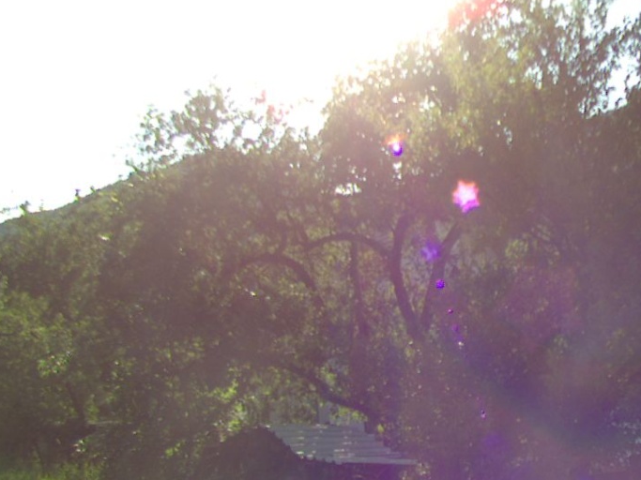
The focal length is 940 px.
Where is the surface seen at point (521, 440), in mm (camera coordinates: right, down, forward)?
(1758, 1687, 7929)

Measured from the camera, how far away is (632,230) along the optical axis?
6995 mm

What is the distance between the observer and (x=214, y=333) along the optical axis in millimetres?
12707

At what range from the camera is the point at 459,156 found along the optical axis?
7.56 m

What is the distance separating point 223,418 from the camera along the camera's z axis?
532 inches

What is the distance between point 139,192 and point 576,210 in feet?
31.4

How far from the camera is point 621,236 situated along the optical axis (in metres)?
7.03

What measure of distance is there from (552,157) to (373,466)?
5.25m

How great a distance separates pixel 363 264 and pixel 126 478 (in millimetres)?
5796

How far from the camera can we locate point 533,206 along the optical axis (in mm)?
8273

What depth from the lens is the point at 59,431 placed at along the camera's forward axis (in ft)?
59.5

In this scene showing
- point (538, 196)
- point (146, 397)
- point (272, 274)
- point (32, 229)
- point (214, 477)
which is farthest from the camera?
point (32, 229)

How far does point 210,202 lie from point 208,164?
50cm

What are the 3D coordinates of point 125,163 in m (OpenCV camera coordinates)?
(-2.58, -0.97, 13.52)

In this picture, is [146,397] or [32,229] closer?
[146,397]

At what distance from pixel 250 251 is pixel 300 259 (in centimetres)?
190

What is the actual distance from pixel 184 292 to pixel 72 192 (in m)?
3.84

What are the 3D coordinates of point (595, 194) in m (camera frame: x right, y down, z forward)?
(2.11, -0.35, 7.05)

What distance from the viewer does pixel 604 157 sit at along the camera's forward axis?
26.3ft

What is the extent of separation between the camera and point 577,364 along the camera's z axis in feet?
22.3

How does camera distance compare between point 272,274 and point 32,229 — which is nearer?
point 272,274

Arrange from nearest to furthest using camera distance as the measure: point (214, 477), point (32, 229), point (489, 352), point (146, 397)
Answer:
point (489, 352)
point (214, 477)
point (146, 397)
point (32, 229)
